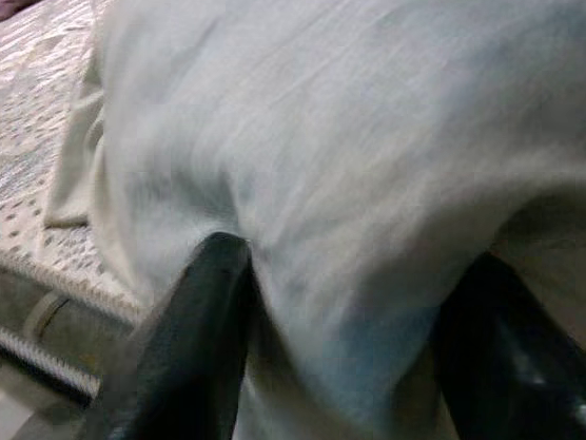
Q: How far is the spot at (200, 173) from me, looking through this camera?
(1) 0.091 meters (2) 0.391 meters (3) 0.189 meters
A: 1
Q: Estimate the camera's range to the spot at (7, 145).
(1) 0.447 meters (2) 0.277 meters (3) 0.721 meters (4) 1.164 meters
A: 1
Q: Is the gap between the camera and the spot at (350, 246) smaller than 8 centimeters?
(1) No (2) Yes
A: 2
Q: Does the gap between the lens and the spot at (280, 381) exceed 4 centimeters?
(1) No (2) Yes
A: 2
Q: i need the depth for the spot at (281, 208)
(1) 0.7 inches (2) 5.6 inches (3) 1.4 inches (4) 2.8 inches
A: 4
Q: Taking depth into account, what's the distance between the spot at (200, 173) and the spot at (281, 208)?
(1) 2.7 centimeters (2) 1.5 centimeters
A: 1
